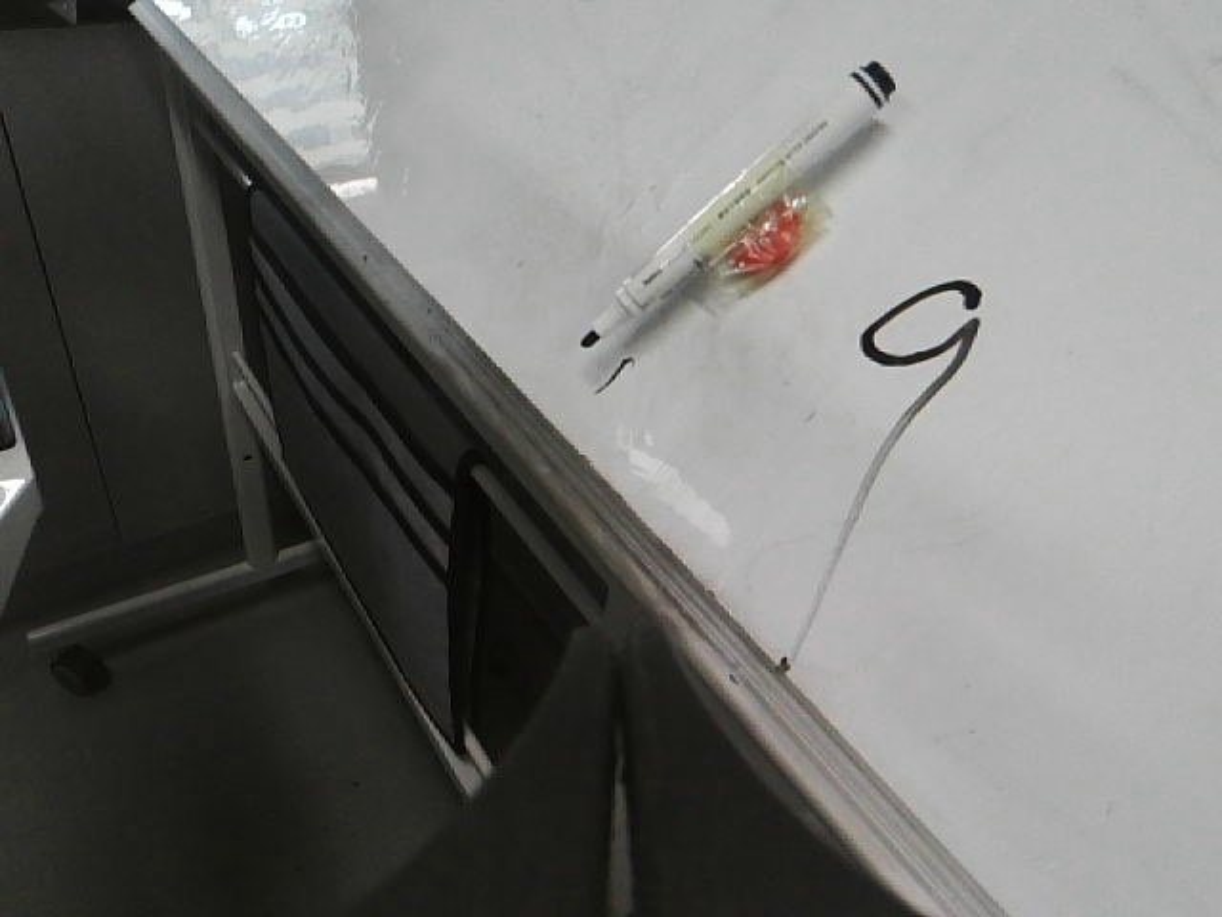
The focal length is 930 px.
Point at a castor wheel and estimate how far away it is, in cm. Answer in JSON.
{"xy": [79, 669], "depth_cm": 119.0}
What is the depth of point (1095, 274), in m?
0.272
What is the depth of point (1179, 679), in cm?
22.8
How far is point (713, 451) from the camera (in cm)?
32.1
